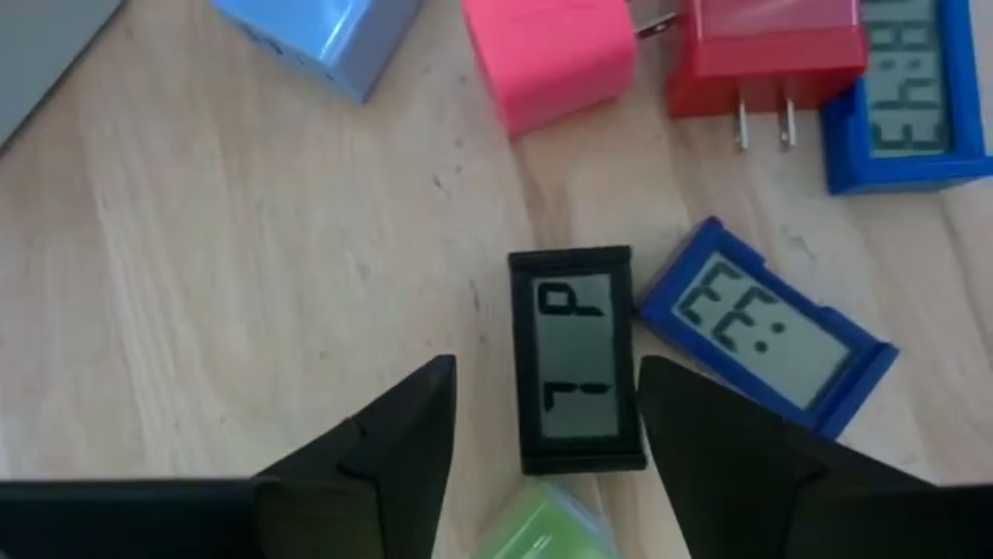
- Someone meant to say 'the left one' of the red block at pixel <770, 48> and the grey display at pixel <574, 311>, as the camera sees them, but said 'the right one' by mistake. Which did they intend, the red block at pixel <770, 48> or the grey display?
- the grey display
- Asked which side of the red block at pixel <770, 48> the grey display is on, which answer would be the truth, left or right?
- left
